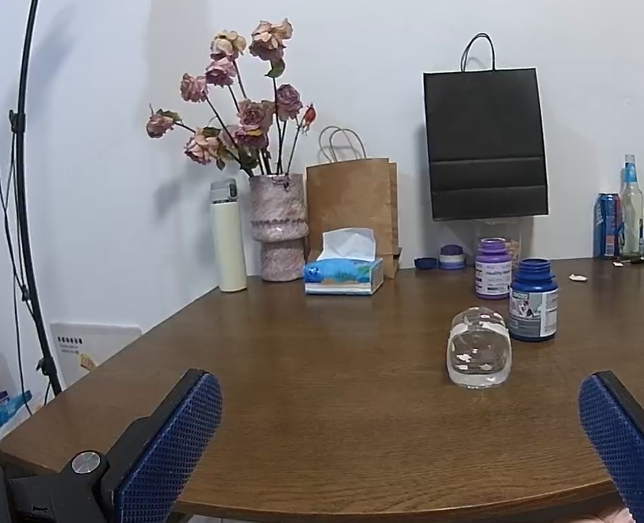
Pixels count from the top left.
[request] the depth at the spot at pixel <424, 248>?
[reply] 38.9 inches
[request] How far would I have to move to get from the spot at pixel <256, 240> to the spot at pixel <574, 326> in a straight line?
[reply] 26.6 inches
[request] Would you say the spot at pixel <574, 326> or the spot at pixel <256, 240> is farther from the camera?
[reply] The spot at pixel <256, 240>
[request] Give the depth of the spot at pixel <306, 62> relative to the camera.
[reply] 37.5 inches
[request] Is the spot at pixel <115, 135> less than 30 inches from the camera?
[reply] No
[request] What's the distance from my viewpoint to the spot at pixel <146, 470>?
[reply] 2.9 inches
